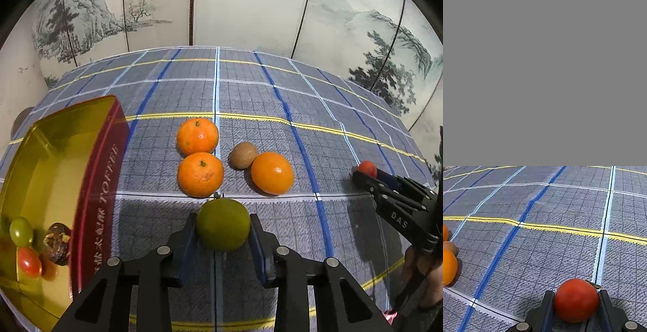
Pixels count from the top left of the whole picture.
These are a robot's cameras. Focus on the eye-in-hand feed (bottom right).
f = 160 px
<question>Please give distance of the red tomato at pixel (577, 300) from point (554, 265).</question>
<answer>0.057 meters</answer>
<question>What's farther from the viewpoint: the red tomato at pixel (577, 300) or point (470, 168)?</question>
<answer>point (470, 168)</answer>
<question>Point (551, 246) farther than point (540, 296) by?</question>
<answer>0.035 meters</answer>
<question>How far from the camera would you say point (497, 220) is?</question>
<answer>0.217 meters</answer>
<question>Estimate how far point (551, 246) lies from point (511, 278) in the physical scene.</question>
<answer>0.052 meters</answer>
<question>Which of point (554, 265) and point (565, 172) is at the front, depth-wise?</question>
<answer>point (554, 265)</answer>
